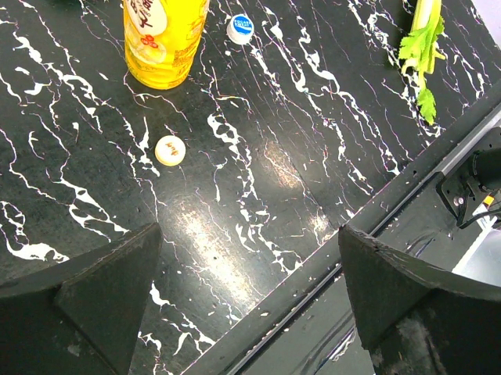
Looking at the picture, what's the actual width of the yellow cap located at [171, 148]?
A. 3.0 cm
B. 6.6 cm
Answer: A. 3.0 cm
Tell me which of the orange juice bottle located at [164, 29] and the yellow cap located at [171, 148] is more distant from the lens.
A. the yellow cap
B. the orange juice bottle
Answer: A. the yellow cap
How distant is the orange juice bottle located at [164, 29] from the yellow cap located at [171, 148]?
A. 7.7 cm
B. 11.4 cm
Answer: B. 11.4 cm
